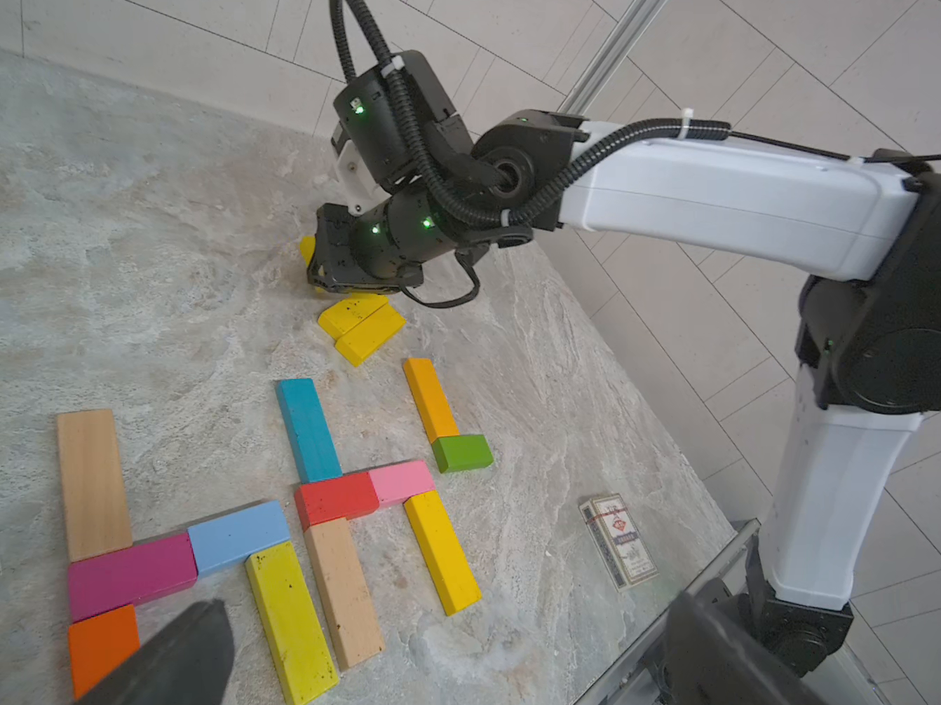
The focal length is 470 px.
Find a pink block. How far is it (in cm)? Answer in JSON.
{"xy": [144, 572], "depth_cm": 26.9}
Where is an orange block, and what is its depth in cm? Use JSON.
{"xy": [102, 639], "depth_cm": 24.3}
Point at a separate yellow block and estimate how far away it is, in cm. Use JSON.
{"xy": [294, 633], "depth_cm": 29.3}
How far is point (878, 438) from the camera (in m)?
0.320
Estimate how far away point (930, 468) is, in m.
0.588
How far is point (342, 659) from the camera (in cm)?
30.2
